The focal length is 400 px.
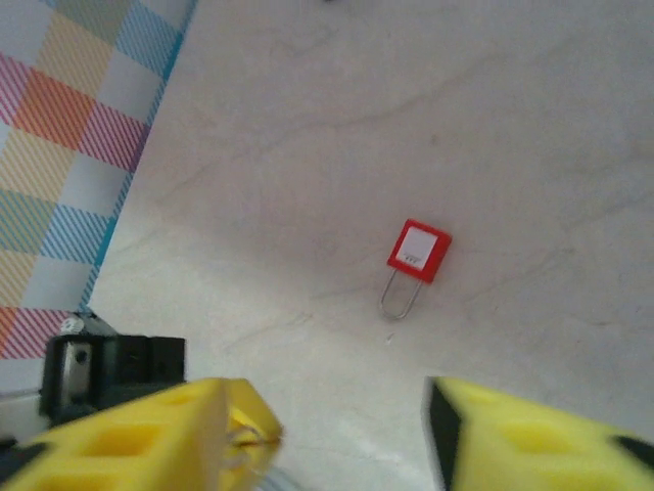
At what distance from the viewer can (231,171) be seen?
0.52 m

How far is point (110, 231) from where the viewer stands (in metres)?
0.70

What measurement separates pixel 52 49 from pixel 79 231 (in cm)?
27.4

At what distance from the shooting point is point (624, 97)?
0.969ft

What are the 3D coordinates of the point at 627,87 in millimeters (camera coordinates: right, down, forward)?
(227, -118, 295)

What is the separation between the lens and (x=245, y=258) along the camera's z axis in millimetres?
477

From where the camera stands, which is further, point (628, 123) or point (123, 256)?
point (123, 256)

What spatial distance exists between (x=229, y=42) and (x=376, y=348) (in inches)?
19.25

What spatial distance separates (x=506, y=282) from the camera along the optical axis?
12.38 inches

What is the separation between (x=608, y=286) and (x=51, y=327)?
0.77m

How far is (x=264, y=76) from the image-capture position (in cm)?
52.8

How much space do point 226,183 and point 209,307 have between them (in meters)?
0.16

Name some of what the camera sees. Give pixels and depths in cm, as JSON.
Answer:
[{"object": "red padlock", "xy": [419, 251], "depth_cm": 33.8}]

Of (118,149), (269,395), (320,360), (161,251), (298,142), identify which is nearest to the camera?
(320,360)

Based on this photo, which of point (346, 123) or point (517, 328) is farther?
point (346, 123)

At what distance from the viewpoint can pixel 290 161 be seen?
0.47m

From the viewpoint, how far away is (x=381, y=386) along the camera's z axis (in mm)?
353

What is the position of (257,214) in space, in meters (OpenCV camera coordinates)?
(-0.078, -0.039, 0.482)
